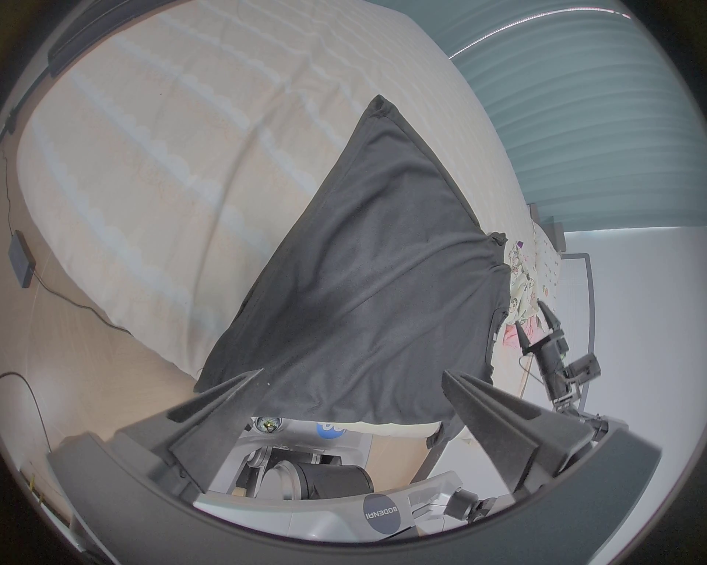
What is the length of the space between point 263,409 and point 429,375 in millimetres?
242

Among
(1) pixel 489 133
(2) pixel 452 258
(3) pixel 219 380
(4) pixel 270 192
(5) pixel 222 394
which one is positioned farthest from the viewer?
(1) pixel 489 133

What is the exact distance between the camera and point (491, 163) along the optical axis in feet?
1.762

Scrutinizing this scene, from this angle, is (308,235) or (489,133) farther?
(489,133)

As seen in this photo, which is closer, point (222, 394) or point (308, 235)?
point (222, 394)

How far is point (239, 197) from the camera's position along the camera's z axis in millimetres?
137

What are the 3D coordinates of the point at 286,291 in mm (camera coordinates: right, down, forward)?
(-56, 8, 158)

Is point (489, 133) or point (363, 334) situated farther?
point (489, 133)

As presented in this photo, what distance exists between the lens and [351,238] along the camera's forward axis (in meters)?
0.195

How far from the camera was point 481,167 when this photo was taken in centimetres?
45.5

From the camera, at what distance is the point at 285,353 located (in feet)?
0.509

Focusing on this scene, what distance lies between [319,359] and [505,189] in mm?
914

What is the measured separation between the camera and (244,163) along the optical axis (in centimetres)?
13.6

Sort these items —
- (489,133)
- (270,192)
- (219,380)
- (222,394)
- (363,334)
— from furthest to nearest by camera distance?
(489,133) → (363,334) → (270,192) → (219,380) → (222,394)

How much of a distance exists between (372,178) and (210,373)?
0.801ft

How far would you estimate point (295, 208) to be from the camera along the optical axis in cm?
16.7

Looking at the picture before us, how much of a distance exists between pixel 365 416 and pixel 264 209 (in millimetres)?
252

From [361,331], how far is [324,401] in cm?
8.2

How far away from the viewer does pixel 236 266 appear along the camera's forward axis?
0.139 metres

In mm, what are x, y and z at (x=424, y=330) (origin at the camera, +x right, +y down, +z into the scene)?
(103, 69, 260)

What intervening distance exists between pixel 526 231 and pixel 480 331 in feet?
3.098

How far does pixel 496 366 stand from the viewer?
50.9 cm

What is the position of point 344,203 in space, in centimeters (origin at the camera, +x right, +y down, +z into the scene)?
(-0.8, -8.0, 18.5)
